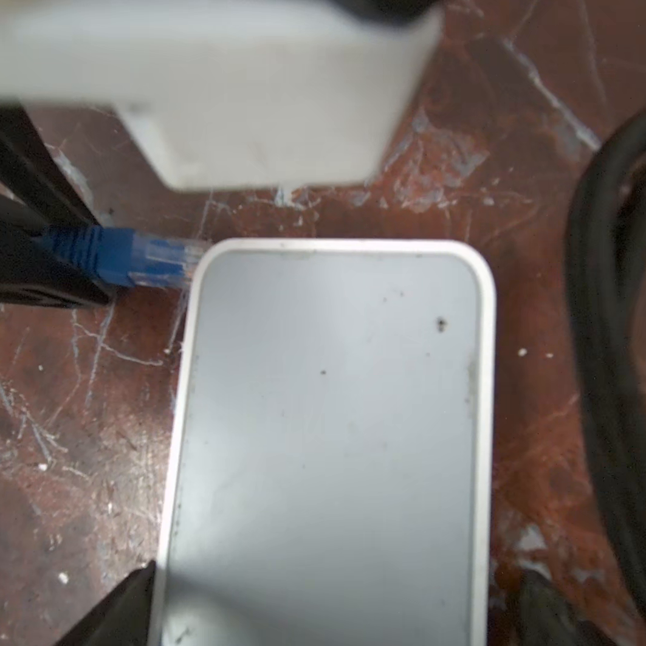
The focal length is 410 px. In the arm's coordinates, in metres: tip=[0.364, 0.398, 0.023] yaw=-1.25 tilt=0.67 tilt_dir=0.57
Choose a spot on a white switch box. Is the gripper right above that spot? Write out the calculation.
White switch box: at (329, 460)
Where the gripper would land: (325, 588)
Offset right in the picture: about 0.003 m
Offset up in the picture: about 0.028 m
Picture right, in the arm's axes = (cos(yaw), sin(yaw)) = (cos(-1.25), sin(-1.25)) = (0.315, -0.949)
Picture up, in the arm's axes = (-sin(yaw), cos(yaw)) = (0.949, 0.315)
Move = offset right * picture right + offset up * picture up = 0.003 * (0.315, -0.949) + 0.028 * (0.949, 0.315) = (0.028, 0.006) m
New position = tip + move = (0.364, 0.398) + (0.028, 0.006) = (0.392, 0.404) m
Length of the move = sqrt(0.028^2 + 0.006^2) = 0.029 m
Lined up (within 0.02 m)? 0.029 >= 0.02, so no
